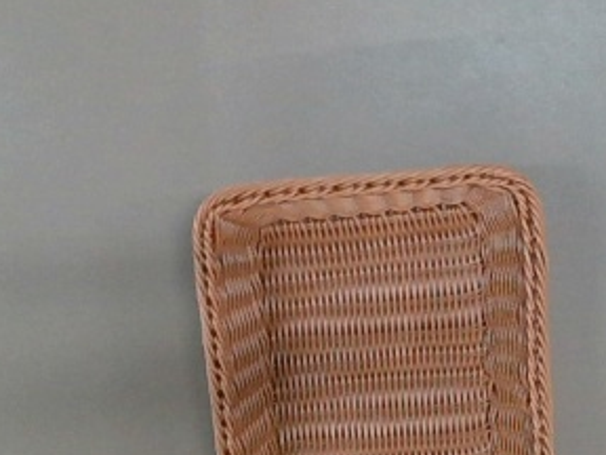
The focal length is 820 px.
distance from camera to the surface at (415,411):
627 mm
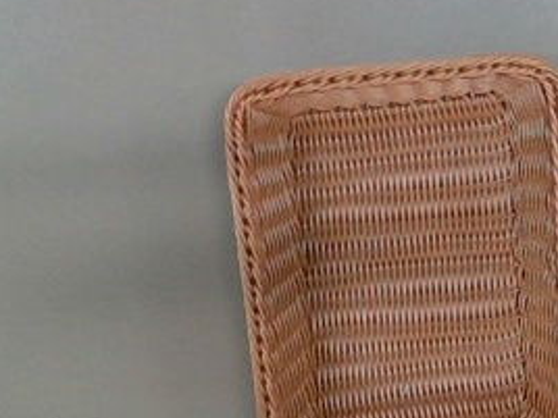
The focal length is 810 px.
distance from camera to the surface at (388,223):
625 mm
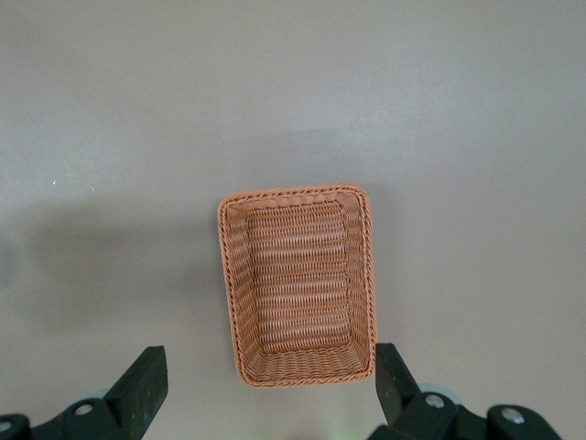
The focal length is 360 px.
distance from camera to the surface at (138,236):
637 mm
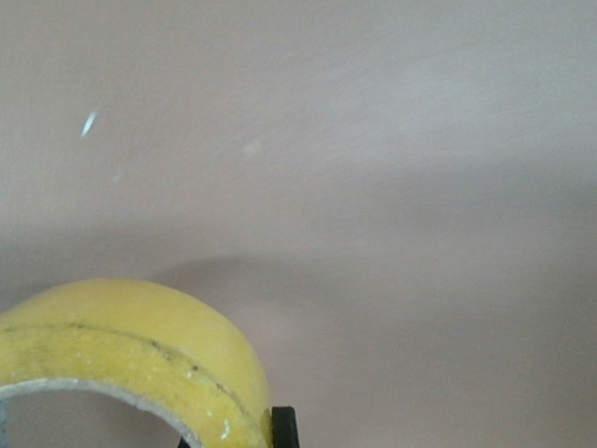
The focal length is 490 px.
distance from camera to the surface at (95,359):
107 mm
